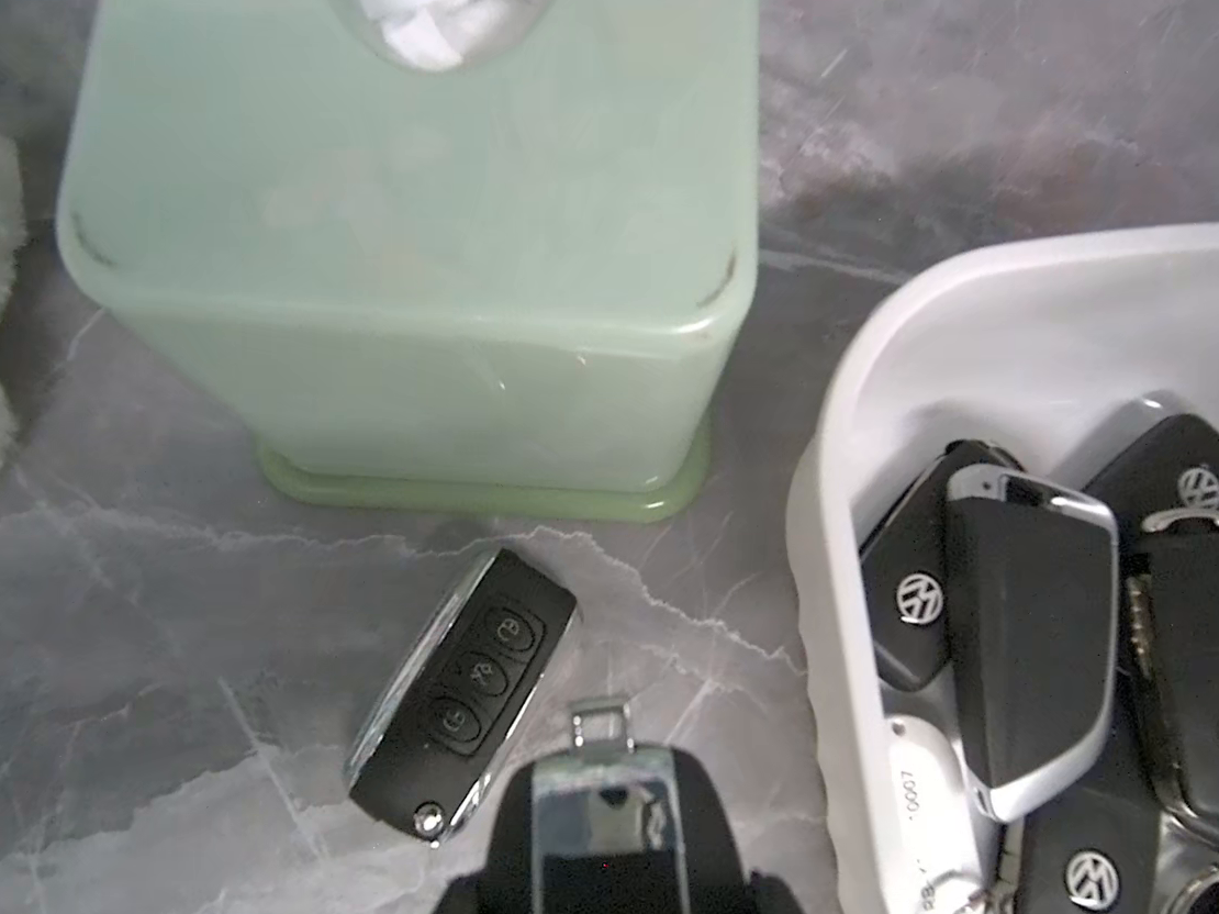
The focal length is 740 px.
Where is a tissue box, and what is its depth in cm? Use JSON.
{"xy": [409, 233], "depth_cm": 10.9}
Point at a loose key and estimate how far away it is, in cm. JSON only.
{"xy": [463, 701], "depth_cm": 17.3}
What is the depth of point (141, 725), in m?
0.18
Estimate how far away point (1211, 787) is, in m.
0.17
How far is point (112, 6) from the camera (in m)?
0.11
